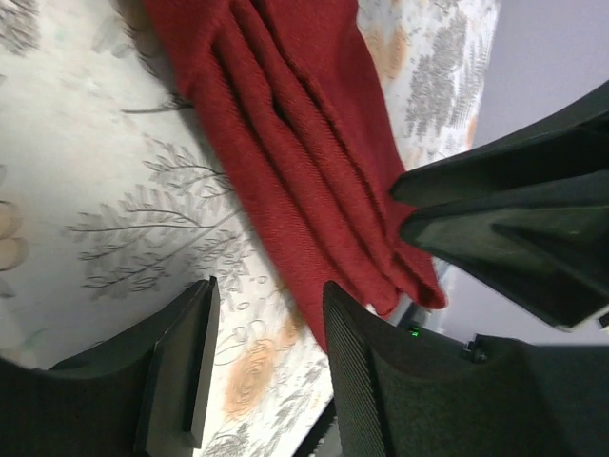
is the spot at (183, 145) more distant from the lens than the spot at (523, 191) No
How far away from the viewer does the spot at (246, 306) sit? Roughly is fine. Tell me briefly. About 18 cm.
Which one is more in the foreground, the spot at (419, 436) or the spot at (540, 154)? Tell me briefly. The spot at (419, 436) is the nearer one.
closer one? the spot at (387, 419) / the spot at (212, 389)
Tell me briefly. The closer one is the spot at (387, 419).
